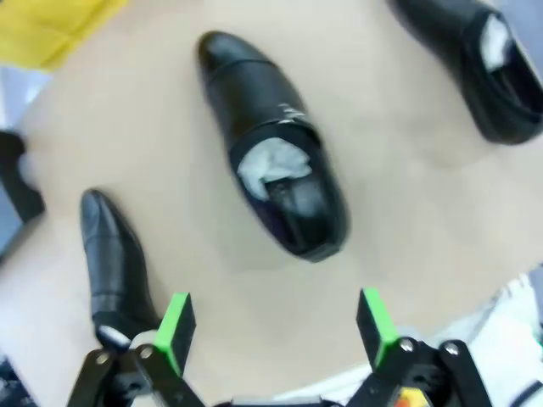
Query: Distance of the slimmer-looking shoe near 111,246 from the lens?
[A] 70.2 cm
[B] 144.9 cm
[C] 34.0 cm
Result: [C] 34.0 cm
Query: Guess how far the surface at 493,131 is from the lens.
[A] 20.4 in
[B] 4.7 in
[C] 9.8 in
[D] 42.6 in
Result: [C] 9.8 in
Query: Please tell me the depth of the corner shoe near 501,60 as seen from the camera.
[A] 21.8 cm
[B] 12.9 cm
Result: [A] 21.8 cm
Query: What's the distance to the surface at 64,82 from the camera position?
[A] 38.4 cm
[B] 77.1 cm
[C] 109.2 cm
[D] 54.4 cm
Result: [A] 38.4 cm
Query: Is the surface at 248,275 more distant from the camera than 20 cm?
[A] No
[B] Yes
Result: [B] Yes
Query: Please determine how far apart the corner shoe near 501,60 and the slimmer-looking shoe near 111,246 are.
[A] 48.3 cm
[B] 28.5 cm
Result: [A] 48.3 cm
